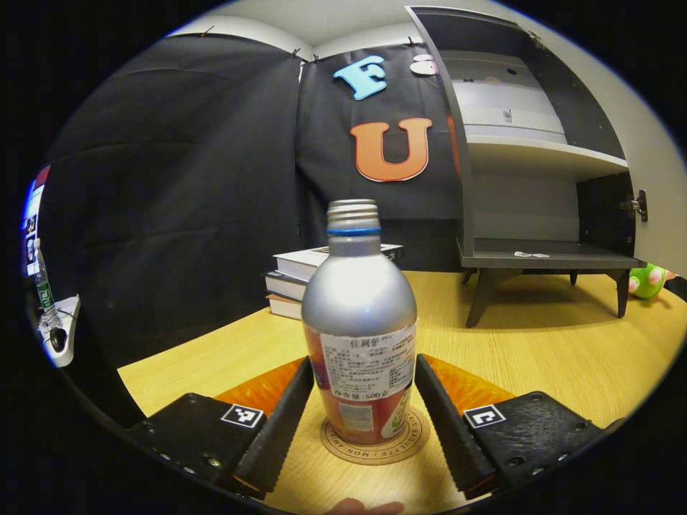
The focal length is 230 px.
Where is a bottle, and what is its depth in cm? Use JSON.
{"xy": [358, 297], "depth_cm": 9.9}
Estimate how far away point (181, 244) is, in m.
0.562
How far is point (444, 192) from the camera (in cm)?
65.0
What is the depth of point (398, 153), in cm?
69.1
